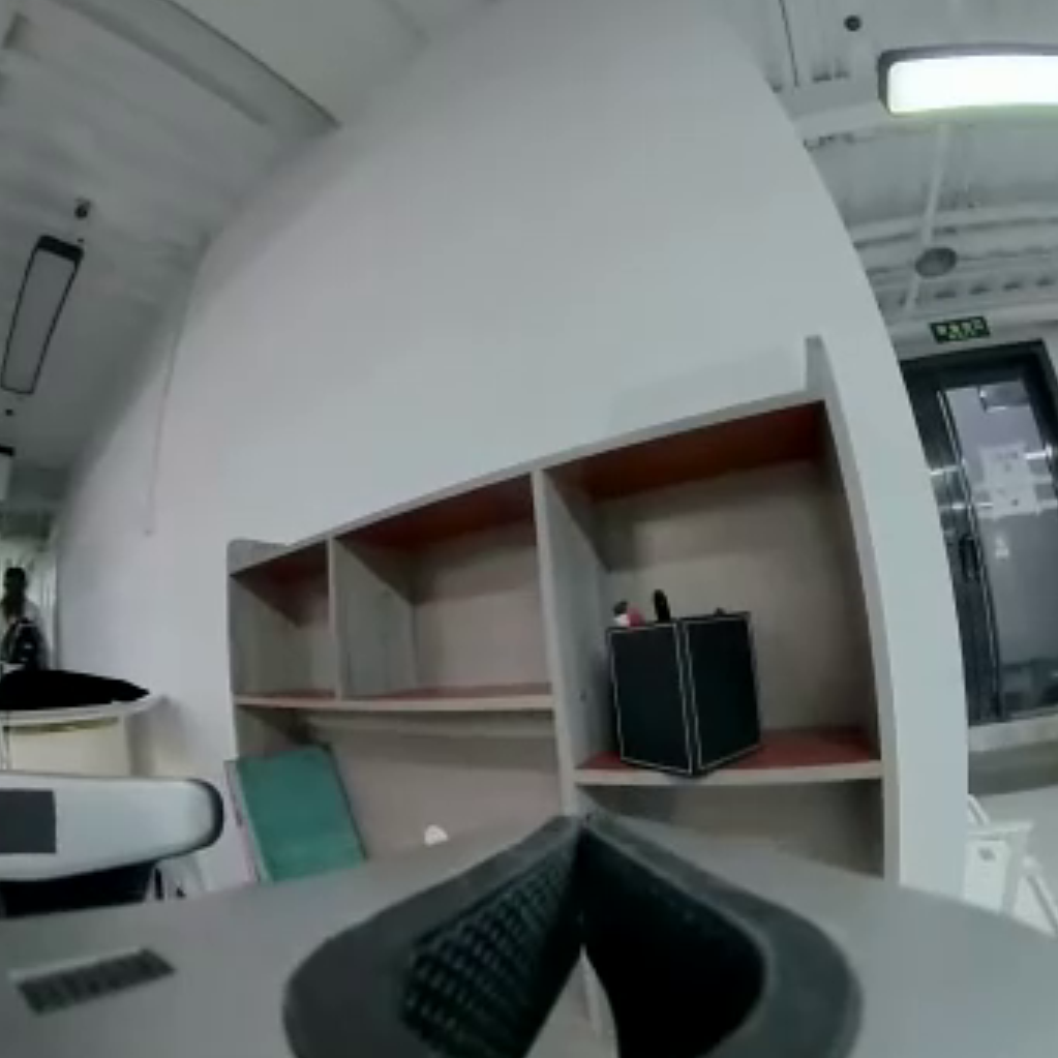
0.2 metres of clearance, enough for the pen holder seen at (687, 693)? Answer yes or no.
yes
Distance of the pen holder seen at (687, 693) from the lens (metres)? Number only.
0.325
